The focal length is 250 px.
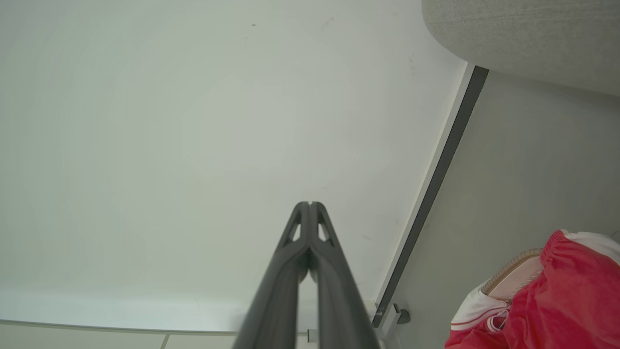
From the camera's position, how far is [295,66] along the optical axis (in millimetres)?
613

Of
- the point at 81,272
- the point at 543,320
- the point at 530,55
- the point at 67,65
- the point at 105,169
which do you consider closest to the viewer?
the point at 530,55

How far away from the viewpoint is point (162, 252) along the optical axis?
0.86 metres

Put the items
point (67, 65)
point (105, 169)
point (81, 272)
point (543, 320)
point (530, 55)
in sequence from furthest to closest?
1. point (81, 272)
2. point (105, 169)
3. point (67, 65)
4. point (543, 320)
5. point (530, 55)

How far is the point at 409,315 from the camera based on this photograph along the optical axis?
0.90 meters

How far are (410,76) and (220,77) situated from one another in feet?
1.57

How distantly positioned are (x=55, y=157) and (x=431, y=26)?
95.5cm

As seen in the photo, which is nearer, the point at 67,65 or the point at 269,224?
the point at 67,65

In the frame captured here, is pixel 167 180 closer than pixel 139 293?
Yes

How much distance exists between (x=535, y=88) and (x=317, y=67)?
1.570 ft

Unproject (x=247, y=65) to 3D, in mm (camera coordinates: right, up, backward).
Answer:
(-151, 261, -605)

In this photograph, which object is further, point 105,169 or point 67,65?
point 105,169

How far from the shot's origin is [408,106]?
2.215 feet

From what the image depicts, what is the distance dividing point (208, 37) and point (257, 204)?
1.540 ft

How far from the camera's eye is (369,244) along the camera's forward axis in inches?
35.92

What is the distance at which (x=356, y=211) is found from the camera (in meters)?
0.83

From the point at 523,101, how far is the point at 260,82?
0.61 meters

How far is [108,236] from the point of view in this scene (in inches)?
31.69

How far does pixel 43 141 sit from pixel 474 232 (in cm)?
119.3

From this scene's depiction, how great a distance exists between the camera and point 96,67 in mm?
581

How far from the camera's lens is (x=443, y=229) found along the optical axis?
30.10 inches

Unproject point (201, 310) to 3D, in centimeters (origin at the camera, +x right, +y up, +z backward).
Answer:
(-47.9, -60.1, -102.9)

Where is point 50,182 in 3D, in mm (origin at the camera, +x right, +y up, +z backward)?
(-773, -24, -701)
